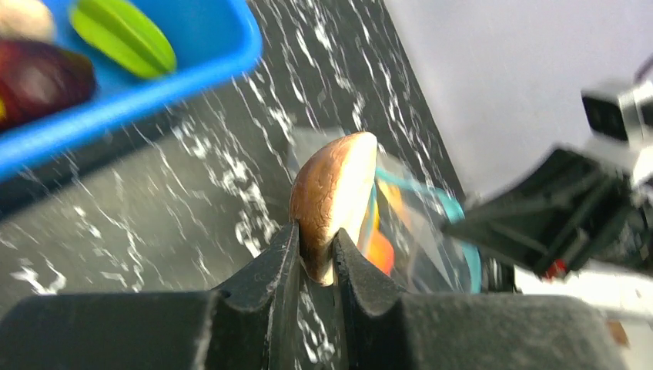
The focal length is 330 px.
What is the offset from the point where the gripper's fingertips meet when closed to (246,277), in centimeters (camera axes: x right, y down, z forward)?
(-1.7, 0.4, -6.5)

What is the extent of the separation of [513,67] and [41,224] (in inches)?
29.65

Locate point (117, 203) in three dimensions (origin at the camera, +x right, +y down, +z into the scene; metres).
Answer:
(-0.197, 0.015, 0.321)

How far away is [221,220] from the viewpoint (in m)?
0.385

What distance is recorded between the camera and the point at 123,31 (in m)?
0.303

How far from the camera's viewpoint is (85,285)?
29.3 cm

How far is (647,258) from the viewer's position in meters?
0.261

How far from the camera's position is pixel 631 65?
53.1 cm

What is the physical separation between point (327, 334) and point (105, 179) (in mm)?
329

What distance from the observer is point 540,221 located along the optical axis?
26.4 cm

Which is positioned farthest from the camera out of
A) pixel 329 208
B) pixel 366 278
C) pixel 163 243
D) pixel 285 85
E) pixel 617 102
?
pixel 285 85

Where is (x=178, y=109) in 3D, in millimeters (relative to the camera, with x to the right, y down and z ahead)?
(-161, -90, 375)

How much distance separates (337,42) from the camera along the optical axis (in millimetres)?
578

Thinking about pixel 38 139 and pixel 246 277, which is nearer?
pixel 246 277

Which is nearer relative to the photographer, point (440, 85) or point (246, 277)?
point (246, 277)

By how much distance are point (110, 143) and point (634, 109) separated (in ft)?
1.452

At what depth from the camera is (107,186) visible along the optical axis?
1.041 ft

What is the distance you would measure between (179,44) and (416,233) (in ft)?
1.011

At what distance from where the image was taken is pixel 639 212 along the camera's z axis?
25.4 cm

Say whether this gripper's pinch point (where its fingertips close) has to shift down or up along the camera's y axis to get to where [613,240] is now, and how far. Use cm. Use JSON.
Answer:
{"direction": "down", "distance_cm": 2.2}

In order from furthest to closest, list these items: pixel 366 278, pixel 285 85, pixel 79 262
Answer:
pixel 285 85, pixel 79 262, pixel 366 278

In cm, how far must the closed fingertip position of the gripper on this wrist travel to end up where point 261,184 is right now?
28.9

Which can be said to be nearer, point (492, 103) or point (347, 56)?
point (347, 56)

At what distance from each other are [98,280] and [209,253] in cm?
10.6

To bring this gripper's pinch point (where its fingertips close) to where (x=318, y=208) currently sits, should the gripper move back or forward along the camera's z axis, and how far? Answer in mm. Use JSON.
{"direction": "back", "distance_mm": 19}

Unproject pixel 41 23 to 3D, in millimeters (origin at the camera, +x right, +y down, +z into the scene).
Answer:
(-232, -136, 272)

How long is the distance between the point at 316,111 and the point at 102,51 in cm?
28.6
